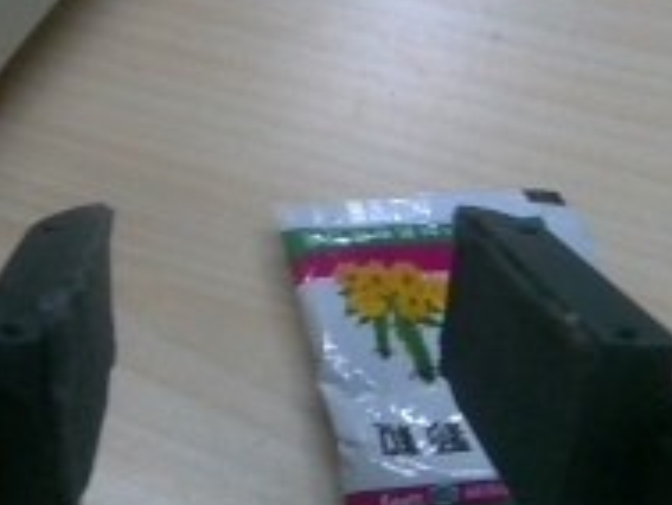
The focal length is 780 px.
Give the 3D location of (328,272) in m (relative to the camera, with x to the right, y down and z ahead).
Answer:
(-0.002, 0.004, 0.157)

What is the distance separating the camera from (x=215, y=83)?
0.661 feet

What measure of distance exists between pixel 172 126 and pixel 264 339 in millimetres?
65

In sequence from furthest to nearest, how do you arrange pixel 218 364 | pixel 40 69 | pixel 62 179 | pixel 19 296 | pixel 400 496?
pixel 40 69, pixel 62 179, pixel 218 364, pixel 400 496, pixel 19 296

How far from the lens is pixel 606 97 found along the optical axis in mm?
213

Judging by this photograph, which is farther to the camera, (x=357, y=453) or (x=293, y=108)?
(x=293, y=108)

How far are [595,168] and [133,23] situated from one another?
12.8cm

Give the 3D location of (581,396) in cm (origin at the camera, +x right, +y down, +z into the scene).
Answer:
(2.2, 1.3, 7.6)

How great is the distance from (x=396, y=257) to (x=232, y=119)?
0.061 metres

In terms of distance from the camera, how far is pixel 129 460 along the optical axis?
139 millimetres

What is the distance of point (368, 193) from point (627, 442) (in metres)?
0.113

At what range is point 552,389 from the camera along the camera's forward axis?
0.262 ft

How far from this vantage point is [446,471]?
13.5 cm

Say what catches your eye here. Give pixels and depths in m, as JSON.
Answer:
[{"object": "sachet", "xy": [407, 400], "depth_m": 0.144}]

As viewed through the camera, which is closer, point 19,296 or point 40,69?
point 19,296

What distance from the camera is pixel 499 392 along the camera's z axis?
0.090 m

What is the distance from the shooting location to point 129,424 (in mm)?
143

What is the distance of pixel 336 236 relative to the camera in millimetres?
163
